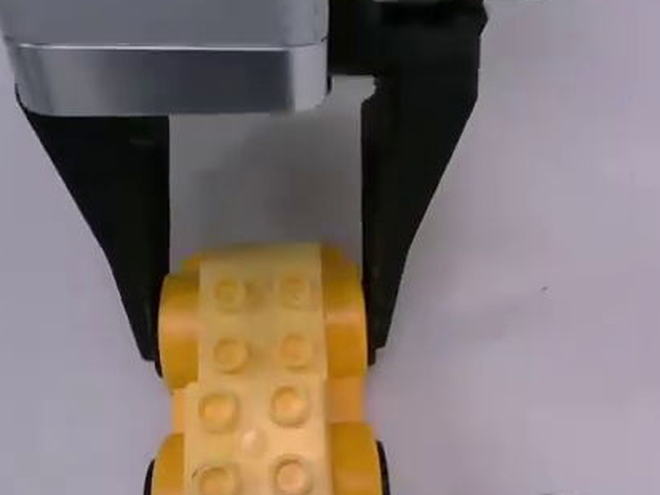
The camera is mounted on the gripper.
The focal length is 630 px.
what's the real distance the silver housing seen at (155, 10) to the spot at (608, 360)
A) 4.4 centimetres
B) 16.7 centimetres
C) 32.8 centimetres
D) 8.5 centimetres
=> B
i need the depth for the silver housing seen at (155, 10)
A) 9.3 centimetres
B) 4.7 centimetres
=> A
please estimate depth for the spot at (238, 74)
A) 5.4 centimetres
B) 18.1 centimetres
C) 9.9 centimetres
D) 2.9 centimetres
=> C
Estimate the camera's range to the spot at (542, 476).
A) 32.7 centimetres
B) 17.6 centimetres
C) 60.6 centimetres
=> B
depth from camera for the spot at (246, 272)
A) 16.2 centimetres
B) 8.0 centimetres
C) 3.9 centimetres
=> A
